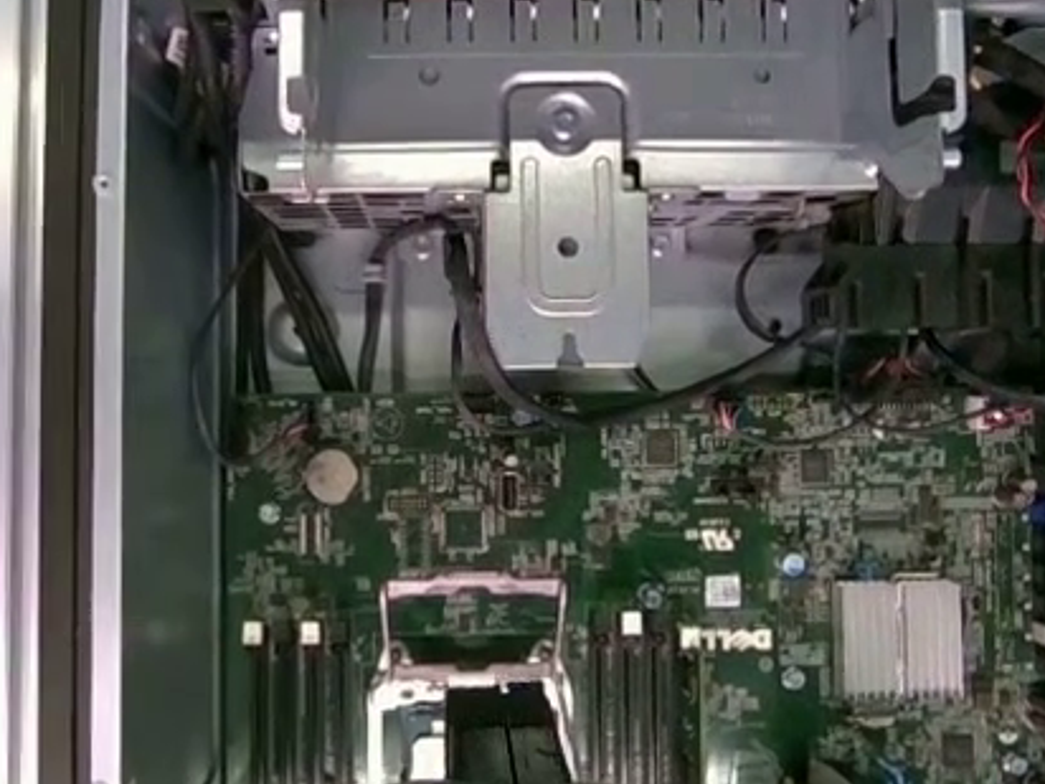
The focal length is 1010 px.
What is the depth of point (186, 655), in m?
0.325
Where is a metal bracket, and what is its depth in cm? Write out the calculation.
Pixel: (564, 216)
Opposite edges: (566, 77), (566, 369)
Span in pixels = 369 - 77 = 292 px
True span ≈ 8.7 cm
Depth = focal length * true span / span in pixels = 1010 * 8.7 / 292 = 30.1 cm
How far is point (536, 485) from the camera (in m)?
0.375
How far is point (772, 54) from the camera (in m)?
0.301
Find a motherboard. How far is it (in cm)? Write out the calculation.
Pixel: (762, 600)
Opposite edges: (225, 553), (1038, 660)
Span in pixels = sqrt((1038 - 225)^2 + (660 - 553)^2) = 820 px
True span ≈ 30.7 cm
Depth = focal length * true span / span in pixels = 1010 * 30.7 / 820 = 37.8 cm
